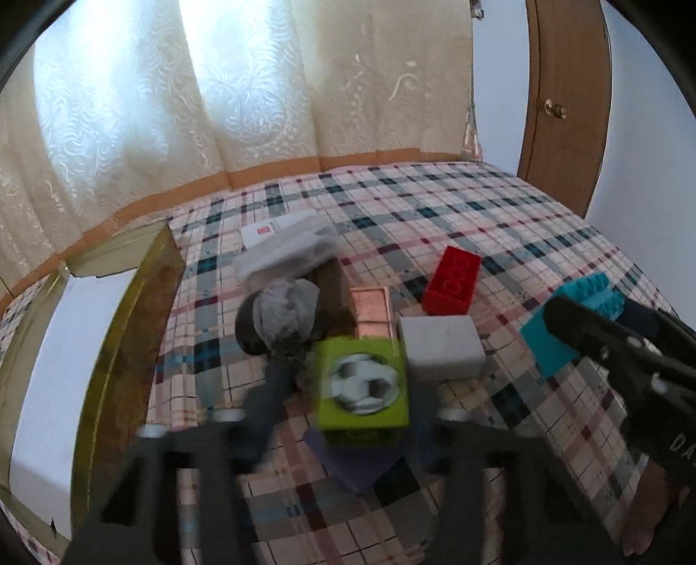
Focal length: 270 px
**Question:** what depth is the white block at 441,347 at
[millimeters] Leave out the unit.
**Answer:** 138

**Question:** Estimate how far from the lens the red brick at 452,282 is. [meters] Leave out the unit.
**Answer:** 0.175

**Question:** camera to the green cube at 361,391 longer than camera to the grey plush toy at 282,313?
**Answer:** no

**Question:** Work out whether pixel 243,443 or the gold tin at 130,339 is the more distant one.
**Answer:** gold tin at 130,339

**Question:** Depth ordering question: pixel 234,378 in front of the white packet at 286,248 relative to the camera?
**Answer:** yes

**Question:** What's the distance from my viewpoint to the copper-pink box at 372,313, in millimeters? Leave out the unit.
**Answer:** 163

